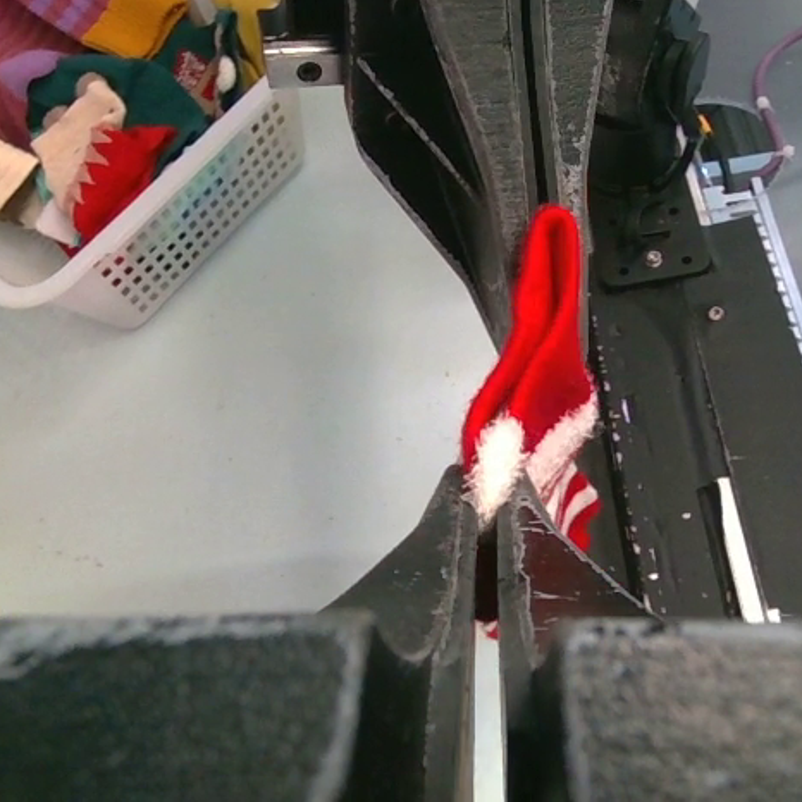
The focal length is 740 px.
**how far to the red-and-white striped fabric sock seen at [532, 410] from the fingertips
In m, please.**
0.025 meters

